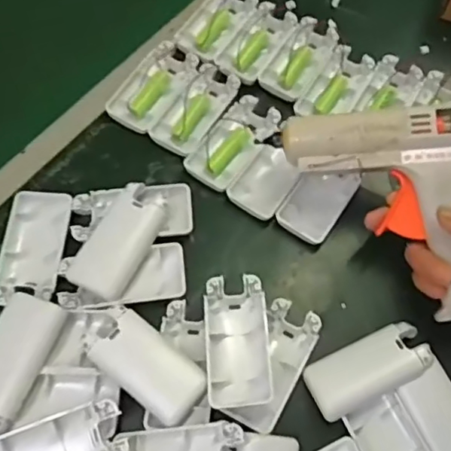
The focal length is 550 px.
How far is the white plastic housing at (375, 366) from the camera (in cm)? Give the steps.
Edges: (314, 401), (426, 344)
True size ≈ 9.5 cm
Size in the image = √((426 − 314)² + (401 − 344)²) = 126 px
Depth = focal length × true size ÷ size in the image = 550 × 9.5 ÷ 126 = 41.5 cm
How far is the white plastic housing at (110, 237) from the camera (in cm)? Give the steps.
Edges: (158, 196), (92, 295)
True size ≈ 9.5 cm
Size in the image = √((158 − 92)² + (295 − 196)²) = 119 px
Depth = focal length × true size ÷ size in the image = 550 × 9.5 ÷ 119 = 43.9 cm
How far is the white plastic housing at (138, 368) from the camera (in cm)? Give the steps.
Edges: (108, 310), (204, 393)
True size ≈ 9.2 cm
Size in the image = √((204 − 108)² + (393 − 310)²) = 127 px
Depth = focal length × true size ÷ size in the image = 550 × 9.2 ÷ 127 = 39.8 cm
